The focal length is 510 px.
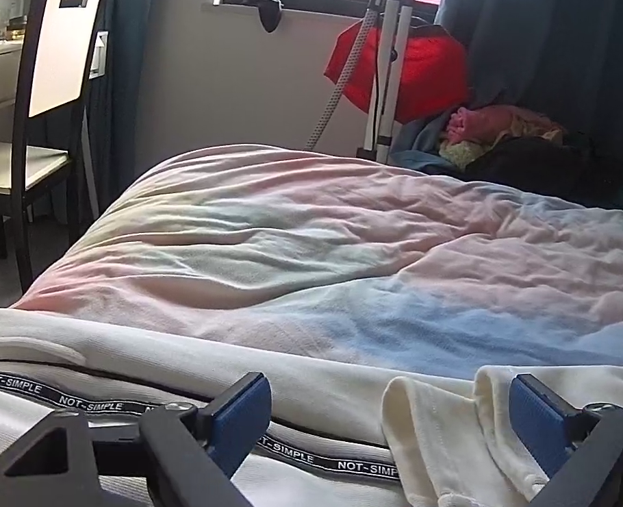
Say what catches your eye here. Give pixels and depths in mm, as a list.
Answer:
- bed (456, 262): 532 mm

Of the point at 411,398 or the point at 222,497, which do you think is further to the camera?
the point at 411,398

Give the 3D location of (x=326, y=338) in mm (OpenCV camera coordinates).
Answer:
(11, 65, 389)

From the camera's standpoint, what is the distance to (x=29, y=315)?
313mm

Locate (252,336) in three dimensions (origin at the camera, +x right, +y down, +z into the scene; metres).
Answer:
(-0.045, 0.061, 0.376)

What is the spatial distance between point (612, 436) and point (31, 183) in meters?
1.485

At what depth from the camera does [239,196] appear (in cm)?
60.0

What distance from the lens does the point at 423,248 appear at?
1.862 feet

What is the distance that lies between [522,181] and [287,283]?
965 millimetres

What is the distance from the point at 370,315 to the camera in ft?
1.390

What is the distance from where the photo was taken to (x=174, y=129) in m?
1.946

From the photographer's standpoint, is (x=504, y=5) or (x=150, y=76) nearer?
(x=504, y=5)

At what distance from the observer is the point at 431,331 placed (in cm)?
41.1

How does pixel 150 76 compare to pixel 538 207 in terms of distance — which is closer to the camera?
pixel 538 207

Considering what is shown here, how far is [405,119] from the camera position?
1455 millimetres

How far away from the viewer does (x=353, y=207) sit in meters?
0.626

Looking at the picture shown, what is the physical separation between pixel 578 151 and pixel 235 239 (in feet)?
3.536

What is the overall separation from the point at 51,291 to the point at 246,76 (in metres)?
1.597
